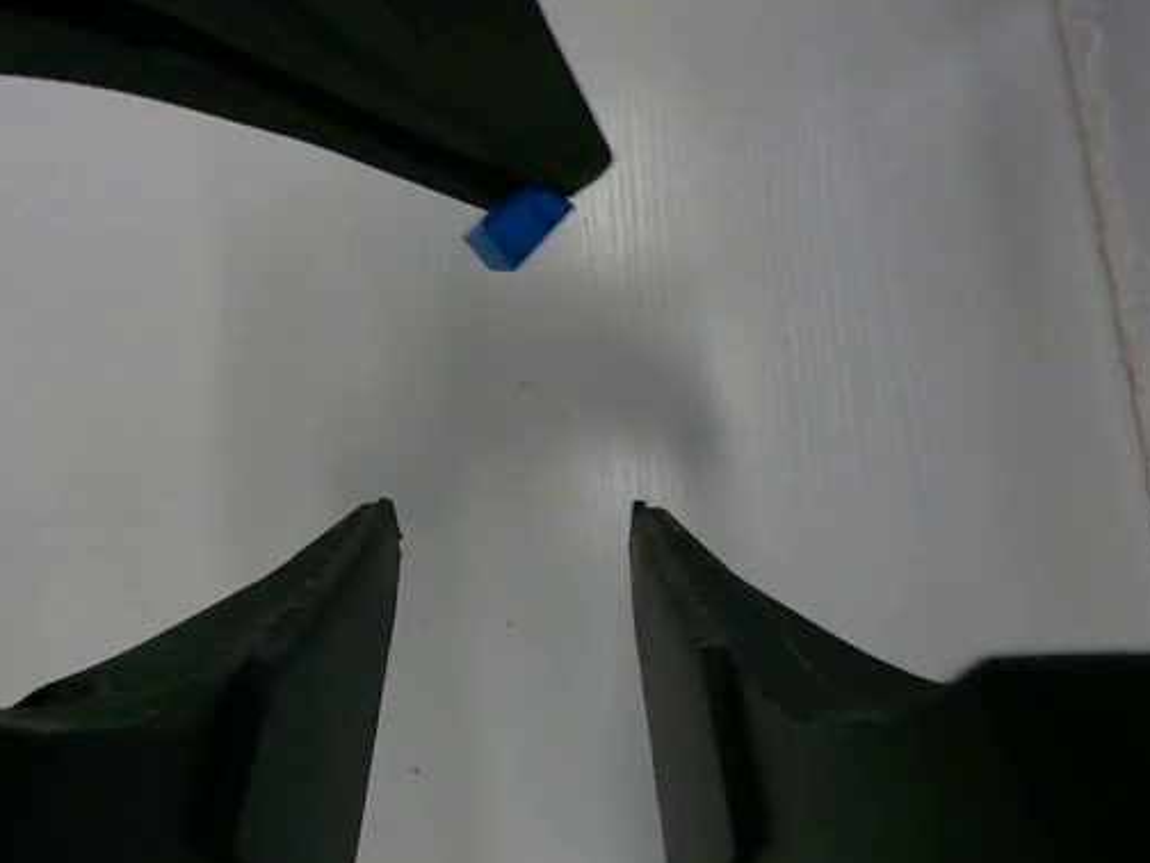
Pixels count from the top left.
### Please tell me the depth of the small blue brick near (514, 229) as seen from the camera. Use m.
0.147 m.

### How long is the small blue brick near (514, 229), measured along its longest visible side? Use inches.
0.6 in.

